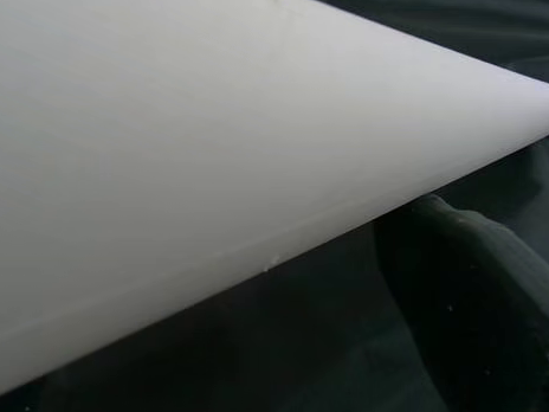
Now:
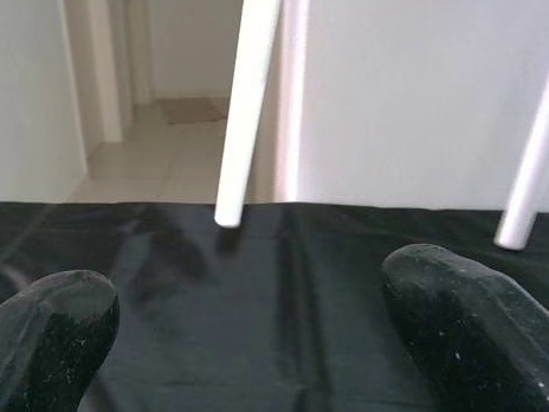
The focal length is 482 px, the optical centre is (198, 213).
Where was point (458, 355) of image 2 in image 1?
on the gripper
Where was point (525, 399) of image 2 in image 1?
on the gripper
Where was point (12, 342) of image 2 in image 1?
on the gripper
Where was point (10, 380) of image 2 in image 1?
on the gripper
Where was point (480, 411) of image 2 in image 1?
on the gripper
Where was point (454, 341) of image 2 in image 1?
on the gripper
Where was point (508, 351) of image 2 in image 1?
on the gripper
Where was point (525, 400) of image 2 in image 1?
on the gripper
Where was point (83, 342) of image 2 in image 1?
on the gripper
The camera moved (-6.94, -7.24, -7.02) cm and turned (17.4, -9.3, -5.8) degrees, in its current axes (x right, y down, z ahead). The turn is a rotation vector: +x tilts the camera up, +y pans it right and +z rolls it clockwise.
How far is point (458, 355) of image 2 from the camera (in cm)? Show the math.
In image 1: it moves with the camera, so can't triangulate
Depth ≈ 7.5 cm
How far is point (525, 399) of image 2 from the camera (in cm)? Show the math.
In image 1: it moves with the camera, so can't triangulate
Depth ≈ 6.0 cm
